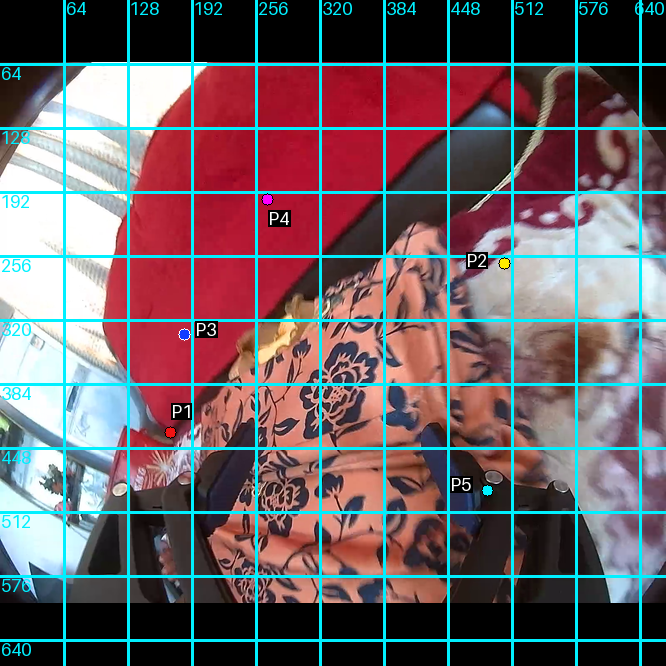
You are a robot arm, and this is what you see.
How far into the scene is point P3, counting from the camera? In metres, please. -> roughly 0.485 metres
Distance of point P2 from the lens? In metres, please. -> roughly 0.170 metres
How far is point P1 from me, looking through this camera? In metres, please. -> roughly 0.740 metres
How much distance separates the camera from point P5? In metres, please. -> roughly 0.064 metres
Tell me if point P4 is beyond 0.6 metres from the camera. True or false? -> false
